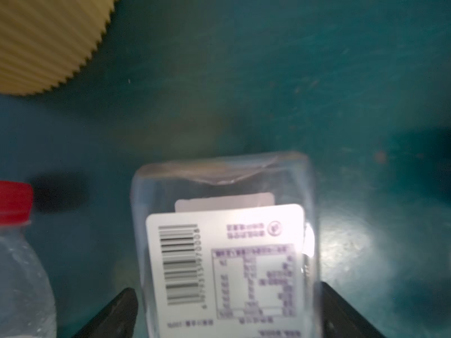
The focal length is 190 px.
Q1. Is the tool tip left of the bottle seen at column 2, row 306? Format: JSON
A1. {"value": false}

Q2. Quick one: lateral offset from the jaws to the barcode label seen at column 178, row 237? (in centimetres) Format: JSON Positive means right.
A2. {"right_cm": -1.4}

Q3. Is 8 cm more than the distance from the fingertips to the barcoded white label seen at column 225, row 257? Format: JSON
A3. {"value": true}

